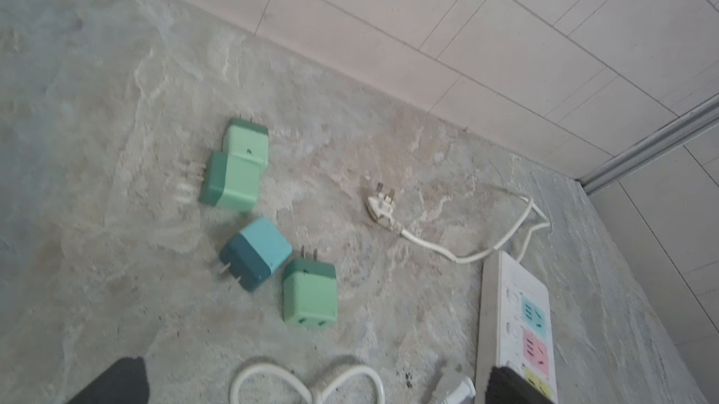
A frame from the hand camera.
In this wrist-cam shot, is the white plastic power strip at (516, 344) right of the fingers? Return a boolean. true
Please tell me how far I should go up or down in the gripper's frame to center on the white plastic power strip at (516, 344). 228mm down
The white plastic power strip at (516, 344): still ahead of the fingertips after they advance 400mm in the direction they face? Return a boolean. false
